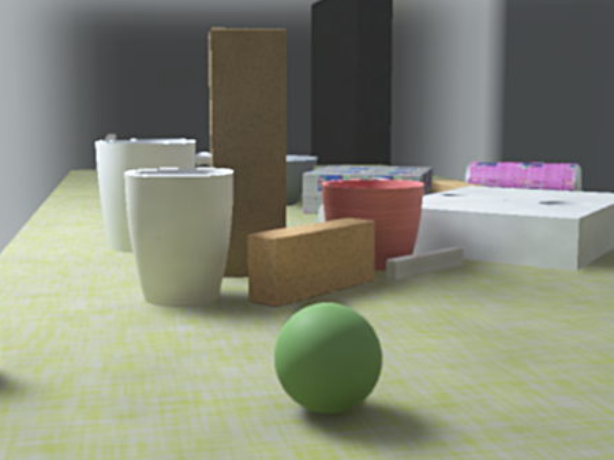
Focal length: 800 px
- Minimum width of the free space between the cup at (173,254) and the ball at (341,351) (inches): 6
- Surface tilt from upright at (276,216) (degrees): 0
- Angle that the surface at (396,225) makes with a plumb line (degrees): 8
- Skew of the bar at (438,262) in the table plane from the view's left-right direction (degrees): 45
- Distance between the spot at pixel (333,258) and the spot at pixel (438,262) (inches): 4
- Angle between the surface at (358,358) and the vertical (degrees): 14
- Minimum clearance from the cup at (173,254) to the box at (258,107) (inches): 1
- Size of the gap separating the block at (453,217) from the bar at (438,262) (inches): 1
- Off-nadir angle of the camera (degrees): 82
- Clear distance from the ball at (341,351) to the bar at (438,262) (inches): 9
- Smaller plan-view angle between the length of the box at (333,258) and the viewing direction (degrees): 40
